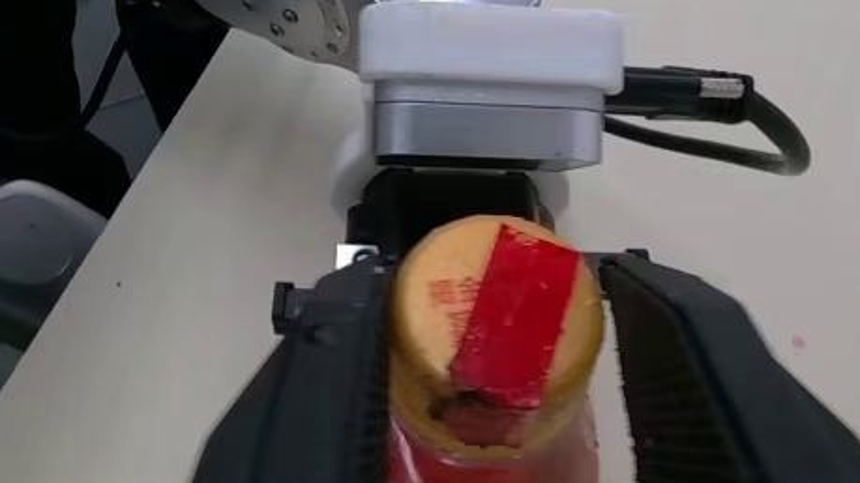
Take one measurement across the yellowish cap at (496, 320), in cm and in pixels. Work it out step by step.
True size ≈ 3.2 cm
Edges: (496, 216), (496, 455)
Size in pixels = 455 − 216 = 239 px
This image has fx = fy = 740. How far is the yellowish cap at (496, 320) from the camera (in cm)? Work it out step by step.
Depth = focal length × true size ÷ size in pixels = 740 × 3.2 ÷ 239 = 9.9 cm
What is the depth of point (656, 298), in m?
0.08
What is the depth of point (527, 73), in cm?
14.3
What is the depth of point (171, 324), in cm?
28.8
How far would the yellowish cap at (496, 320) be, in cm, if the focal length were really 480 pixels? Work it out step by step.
Depth = focal length × true size ÷ size in pixels = 480 × 3.2 ÷ 239 = 6.4 cm
